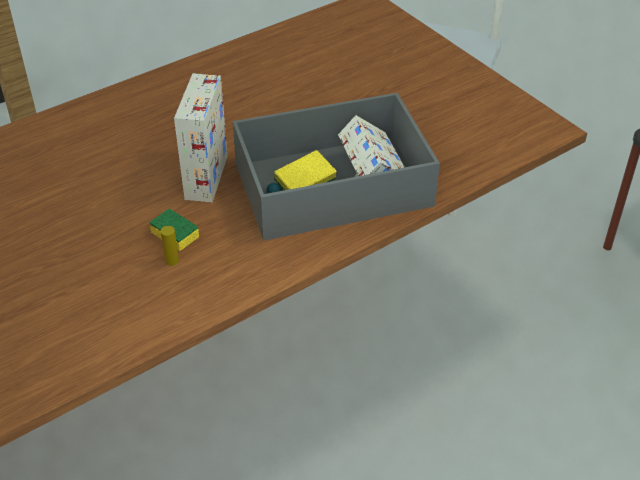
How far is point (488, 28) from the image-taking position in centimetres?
404.7

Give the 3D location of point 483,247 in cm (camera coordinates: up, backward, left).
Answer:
(-2.4, -309.9, -52.9)

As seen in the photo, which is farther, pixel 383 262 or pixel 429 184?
pixel 383 262

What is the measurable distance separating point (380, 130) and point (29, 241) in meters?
0.796

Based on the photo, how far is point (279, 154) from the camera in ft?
7.125

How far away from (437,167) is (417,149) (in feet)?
0.351

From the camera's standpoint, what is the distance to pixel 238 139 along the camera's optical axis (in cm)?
204.7

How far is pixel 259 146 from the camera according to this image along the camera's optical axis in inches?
84.23

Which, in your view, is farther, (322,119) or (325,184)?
(322,119)

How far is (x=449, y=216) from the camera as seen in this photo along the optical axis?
3205 millimetres

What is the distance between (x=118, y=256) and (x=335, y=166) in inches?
20.79

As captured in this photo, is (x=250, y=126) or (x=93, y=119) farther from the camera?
(x=93, y=119)

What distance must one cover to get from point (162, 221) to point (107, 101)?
1.644 feet

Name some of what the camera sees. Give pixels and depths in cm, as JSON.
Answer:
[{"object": "sponge", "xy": [180, 226], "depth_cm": 197.1}]

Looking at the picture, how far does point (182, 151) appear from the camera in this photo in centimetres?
198.0

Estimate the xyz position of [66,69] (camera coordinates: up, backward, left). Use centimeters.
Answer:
(68.1, -382.4, 101.3)

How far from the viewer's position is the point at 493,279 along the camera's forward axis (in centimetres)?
299.6

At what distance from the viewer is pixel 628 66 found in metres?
3.844
